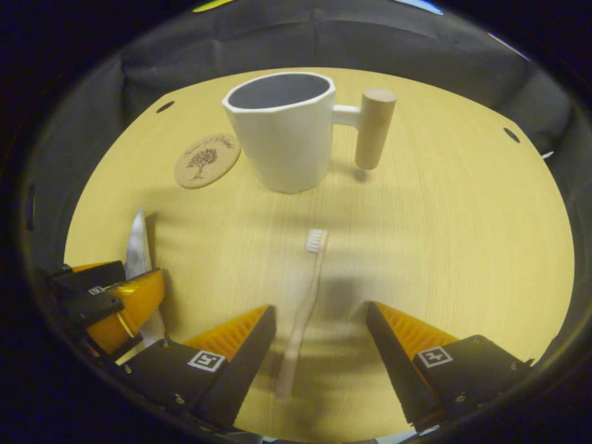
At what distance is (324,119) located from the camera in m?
0.12

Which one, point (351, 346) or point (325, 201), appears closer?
point (351, 346)

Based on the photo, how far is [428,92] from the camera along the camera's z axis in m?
0.27

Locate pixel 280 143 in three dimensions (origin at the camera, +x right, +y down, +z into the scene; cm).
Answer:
(-1.1, -6.0, 12.5)

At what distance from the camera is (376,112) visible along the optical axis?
102 mm

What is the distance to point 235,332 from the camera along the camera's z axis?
10.2cm

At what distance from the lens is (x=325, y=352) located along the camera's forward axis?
0.416 feet

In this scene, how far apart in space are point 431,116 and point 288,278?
0.35 metres

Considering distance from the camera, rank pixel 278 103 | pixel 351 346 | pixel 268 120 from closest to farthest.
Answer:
1. pixel 268 120
2. pixel 351 346
3. pixel 278 103

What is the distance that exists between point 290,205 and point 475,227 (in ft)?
0.66

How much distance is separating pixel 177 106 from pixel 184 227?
0.37 metres

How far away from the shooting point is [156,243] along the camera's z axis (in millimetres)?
183

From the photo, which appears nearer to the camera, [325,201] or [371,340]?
[371,340]

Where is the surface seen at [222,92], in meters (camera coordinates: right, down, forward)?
(-0.166, -0.308, 0.311)

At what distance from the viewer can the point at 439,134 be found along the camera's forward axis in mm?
209

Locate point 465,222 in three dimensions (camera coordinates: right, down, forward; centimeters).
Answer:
(17.9, -0.1, 15.3)

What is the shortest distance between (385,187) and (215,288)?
0.20 metres

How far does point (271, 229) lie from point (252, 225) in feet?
0.06

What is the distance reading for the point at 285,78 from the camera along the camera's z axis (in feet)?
0.43

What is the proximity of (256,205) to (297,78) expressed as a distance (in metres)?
0.14

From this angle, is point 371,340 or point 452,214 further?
point 452,214

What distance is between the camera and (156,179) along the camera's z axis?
222mm

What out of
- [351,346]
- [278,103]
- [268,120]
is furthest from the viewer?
[278,103]
